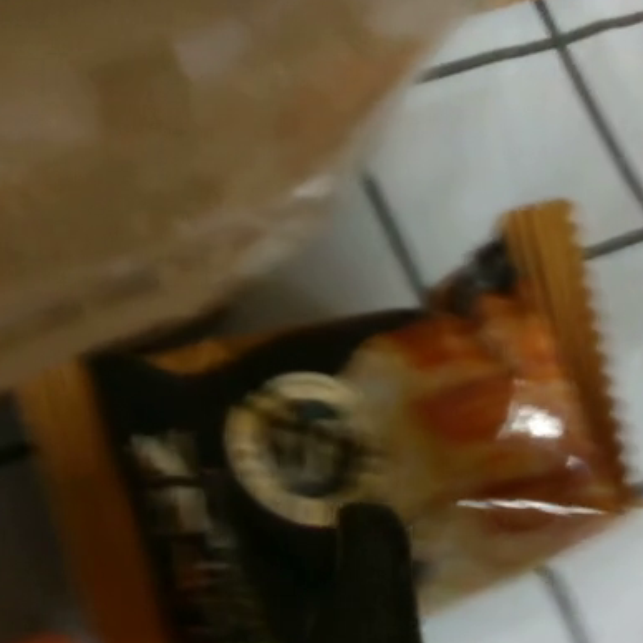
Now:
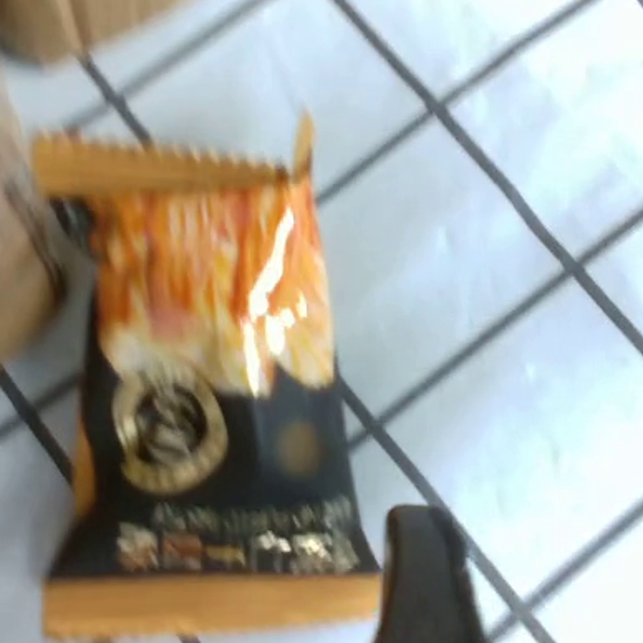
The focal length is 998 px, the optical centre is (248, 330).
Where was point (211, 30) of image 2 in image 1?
[460, 64]
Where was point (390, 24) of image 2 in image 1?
[637, 127]
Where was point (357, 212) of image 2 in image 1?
hidden
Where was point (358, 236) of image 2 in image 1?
hidden
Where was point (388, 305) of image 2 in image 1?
hidden
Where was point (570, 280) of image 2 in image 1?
out of view
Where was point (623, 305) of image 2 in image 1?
out of view
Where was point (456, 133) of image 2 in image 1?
out of view
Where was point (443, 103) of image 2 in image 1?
out of view
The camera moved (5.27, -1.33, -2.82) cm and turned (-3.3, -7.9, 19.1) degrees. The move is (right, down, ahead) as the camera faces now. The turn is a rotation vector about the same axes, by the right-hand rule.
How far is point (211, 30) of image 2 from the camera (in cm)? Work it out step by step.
In image 1: (460, 64)
Lens distortion: small
Without the rotation = (460, 64) rotated by (3.3, 7.9, -19.1) degrees = (496, -89)
Parallax in x = 496 - 211 = 285 px
Pixels from centre = 496 - 248 = 248 px
Depth = (focal length * move right - pixels from centre * move ahead) / parallax = (998 * 5.27 - 248 * (-2.82)) / 285 = (5259.46 - (-699.36)) / 285 = 5958.82 / 285 = 20.9 cm
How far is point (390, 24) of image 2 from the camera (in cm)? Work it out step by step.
In image 1: (637, 127)
Lens distortion: small
Without the rotation = (637, 127) rotated by (3.3, 7.9, -19.1) degrees = (704, -97)
Parallax in x = 704 - 390 = 314 px
Pixels from centre = 704 - 248 = 456 px
Depth = (focal length * move right - pixels from centre * move ahead) / parallax = (998 * 5.27 - 456 * (-2.82)) / 314 = (5259.46 - (-1285.92)) / 314 = 6545.38 / 314 = 20.8 cm
